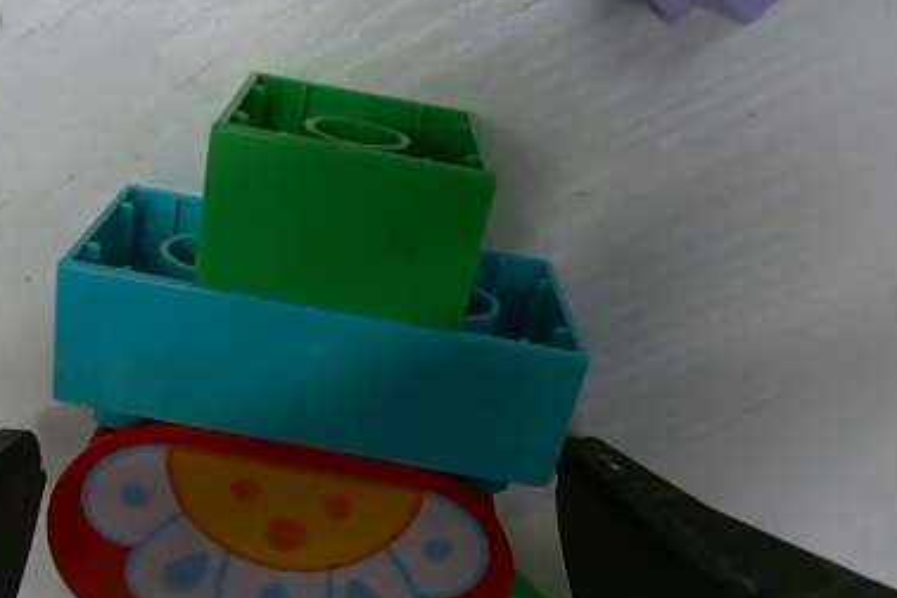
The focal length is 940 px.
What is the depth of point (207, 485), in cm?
12.1
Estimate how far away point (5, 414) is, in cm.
15.5
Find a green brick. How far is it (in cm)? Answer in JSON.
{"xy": [347, 200], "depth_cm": 10.4}
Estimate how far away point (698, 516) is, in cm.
10.6
